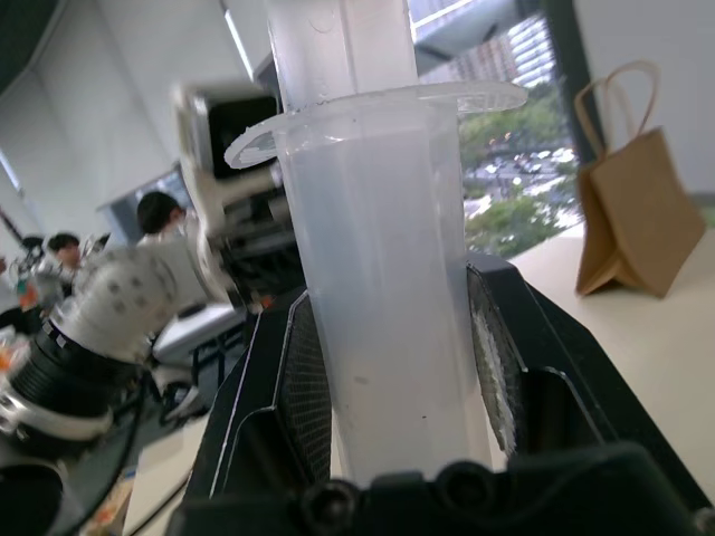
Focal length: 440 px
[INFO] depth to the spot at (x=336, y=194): 80 millimetres.
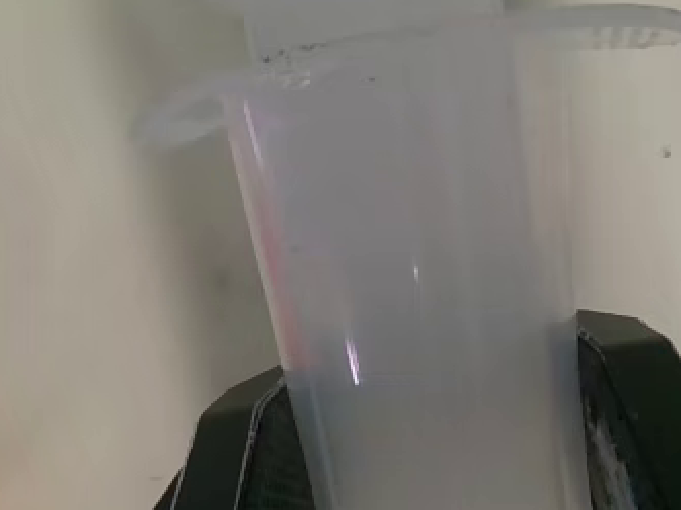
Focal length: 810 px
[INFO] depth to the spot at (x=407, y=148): 77 millimetres.
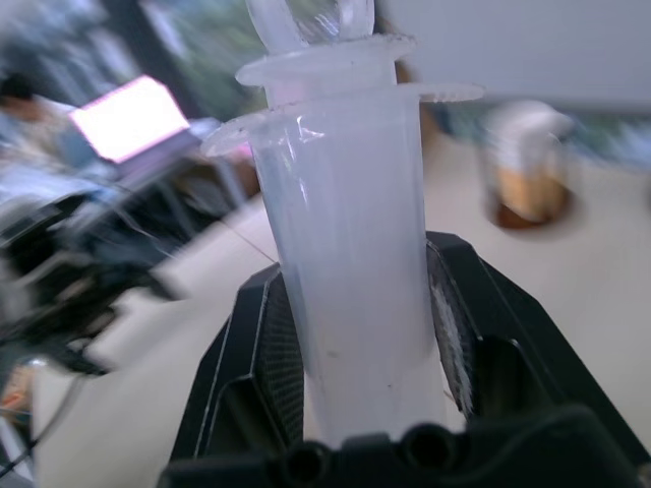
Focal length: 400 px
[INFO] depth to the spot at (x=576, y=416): 54 millimetres.
